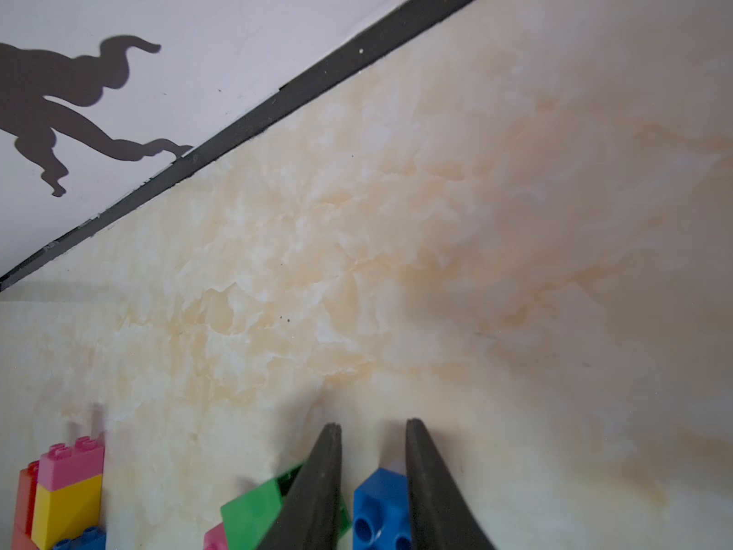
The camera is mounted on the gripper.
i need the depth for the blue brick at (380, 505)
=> About 11.0 cm from the camera.
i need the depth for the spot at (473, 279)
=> About 11.9 cm from the camera.
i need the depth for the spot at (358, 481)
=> About 13.8 cm from the camera.
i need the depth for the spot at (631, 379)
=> About 9.2 cm from the camera.
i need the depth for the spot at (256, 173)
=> About 19.6 cm from the camera.
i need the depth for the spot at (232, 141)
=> About 22.1 cm from the camera.
